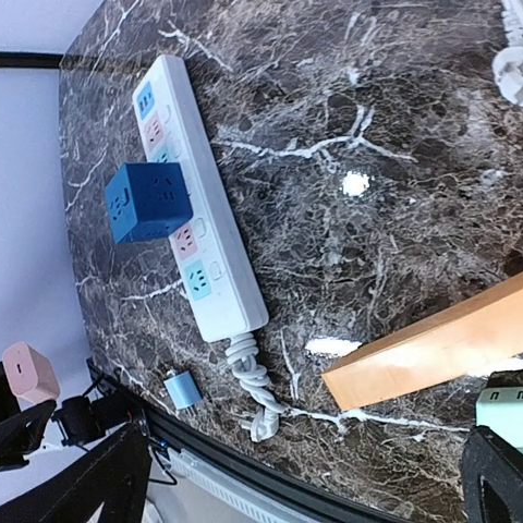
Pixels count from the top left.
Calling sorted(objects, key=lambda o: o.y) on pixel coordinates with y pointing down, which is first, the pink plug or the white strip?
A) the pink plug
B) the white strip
B

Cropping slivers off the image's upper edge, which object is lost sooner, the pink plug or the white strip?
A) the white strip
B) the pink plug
A

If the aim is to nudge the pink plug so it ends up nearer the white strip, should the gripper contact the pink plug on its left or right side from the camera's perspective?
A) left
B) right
A

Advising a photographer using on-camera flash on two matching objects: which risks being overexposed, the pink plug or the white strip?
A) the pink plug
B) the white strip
A

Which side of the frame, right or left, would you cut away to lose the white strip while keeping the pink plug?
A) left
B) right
B

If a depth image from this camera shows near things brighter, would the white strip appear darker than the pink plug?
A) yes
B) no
A

